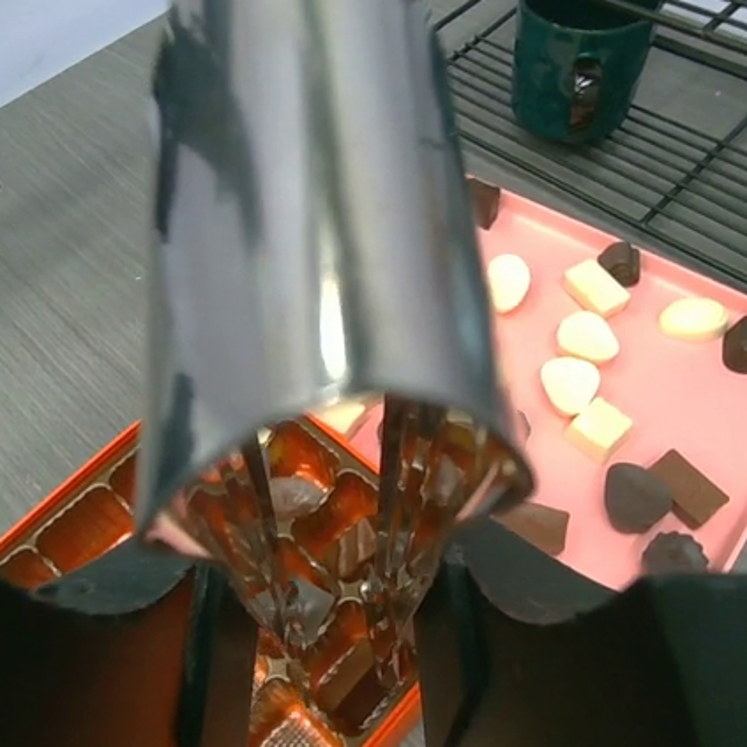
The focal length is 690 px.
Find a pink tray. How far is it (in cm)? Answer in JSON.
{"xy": [739, 426], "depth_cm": 36.5}
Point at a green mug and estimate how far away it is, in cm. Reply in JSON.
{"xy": [581, 50], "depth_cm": 41.2}
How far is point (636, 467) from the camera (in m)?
0.340
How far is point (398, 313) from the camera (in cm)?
6.3
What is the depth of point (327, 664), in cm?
31.2
